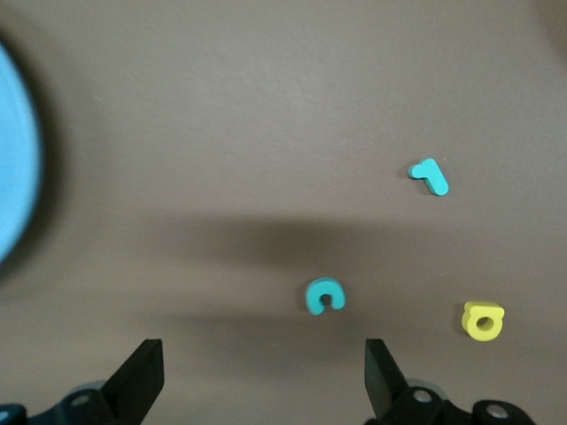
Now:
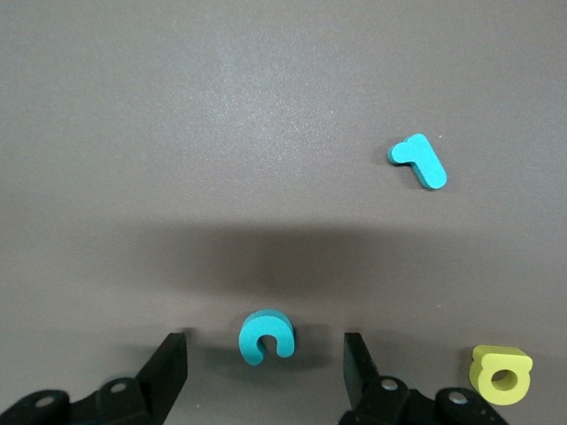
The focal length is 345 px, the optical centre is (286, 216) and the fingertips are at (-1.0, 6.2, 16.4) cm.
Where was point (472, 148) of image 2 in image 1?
[467, 167]
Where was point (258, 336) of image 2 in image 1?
[320, 295]
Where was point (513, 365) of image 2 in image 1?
[491, 313]
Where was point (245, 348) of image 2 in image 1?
[310, 303]
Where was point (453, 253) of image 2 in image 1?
[451, 238]
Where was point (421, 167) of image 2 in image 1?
[431, 181]
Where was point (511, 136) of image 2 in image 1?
[494, 158]
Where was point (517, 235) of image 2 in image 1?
[496, 225]
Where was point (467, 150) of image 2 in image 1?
[463, 168]
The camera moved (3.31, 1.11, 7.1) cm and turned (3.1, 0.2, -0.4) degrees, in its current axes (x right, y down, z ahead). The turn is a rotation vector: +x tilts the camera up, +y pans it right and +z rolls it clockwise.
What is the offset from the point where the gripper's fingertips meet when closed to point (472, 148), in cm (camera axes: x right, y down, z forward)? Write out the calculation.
Match in image 1: (467, 167)
Lens distortion: small
Without the rotation = (467, 167) rotated by (-3.1, -0.2, 0.4) degrees = (465, 187)
Shift in y = 187 − 148 = 39 px
Pixels from centre = 187 − 216 = -29 px
Depth = (focal length × move down − pixels from centre × move ahead) / shift = (345 × 1.11 − (-29) × 7.1) / 39 = (382.95 − (-205.9)) / 39 = 588.85 / 39 = 15.1 cm
Right of the camera ≈ 8.3 cm
Down from the camera ≈ -3.0 cm
Offset = (right, down, depth) − fingertips = (8.3, -3.0, 15.1) − (-1.0, 6.2, 16.4) = (9.3, -9.2, -1.3) cm
Would closing now pinch that exact spot? no
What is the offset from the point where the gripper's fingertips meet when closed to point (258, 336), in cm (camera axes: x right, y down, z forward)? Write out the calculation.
Match in image 1: (320, 295)
Lens distortion: small
Without the rotation = (320, 295) rotated by (-3.1, -0.2, 0.4) degrees = (319, 315)
Shift in x = 319 − 258 = 61 px
Pixels from centre = 319 − 286 = 33 px
Depth = (focal length × move right − pixels from centre × move ahead) / shift = (345 × 3.31 − 33 × 7.1) / 61 = (1141.95 − 234.3) / 61 = 907.65 / 61 = 14.9 cm
Right of the camera = (x − centre x) × depth / focal length = (258 − 286) × 14.9 / 345 = -1.2 cm
Down from the camera = (y − centre y) × depth / focal length = (336 − 216) × 14.9 / 345 = 5.2 cm
Offset = (right, down, depth) − fingertips = (-1.2, 5.2, 14.9) − (-1.0, 6.2, 16.4) = (-0.2, -1.0, -1.5) cm
Would closing now pinch that exact spot? maybe
